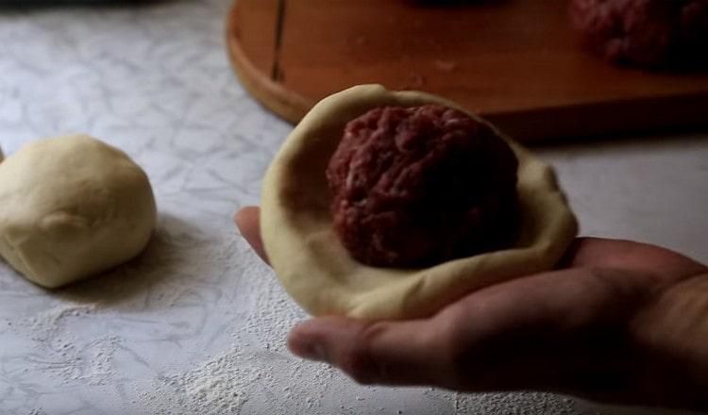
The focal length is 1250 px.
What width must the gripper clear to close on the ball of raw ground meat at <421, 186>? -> 6.9 cm
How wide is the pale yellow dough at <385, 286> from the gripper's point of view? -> 11.6 cm
